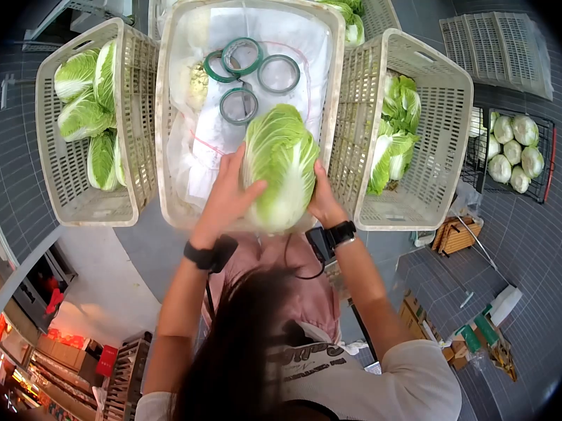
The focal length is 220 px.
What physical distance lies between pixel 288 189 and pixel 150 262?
169.0cm

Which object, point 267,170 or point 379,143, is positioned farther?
point 379,143

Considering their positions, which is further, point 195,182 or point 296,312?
point 195,182

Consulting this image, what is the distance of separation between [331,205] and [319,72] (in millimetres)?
318

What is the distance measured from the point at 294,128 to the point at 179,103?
29.3 centimetres

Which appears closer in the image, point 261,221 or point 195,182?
point 261,221

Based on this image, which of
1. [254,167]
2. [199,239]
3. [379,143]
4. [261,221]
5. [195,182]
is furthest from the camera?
[379,143]

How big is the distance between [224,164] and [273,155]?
9.3 cm

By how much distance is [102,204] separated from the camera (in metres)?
0.578

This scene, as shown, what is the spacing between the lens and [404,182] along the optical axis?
92.0 cm

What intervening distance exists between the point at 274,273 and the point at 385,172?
0.831 metres

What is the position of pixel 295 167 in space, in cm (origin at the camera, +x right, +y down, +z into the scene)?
(2.3, -7.0, 34.6)

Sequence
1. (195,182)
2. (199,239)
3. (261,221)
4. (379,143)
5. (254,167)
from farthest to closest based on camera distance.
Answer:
(379,143), (195,182), (261,221), (254,167), (199,239)

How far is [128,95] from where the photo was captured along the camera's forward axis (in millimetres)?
420

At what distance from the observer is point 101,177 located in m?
0.628

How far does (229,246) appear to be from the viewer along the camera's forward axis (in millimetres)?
367

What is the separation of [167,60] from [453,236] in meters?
2.150

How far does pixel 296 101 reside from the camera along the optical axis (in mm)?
455

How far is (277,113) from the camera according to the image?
330 mm

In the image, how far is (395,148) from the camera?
2.642ft

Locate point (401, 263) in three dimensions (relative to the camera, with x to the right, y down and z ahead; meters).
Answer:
(1.186, 0.512, 1.834)

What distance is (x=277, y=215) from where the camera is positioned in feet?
1.256

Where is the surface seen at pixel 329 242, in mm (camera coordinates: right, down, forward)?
(96, 62, 419)
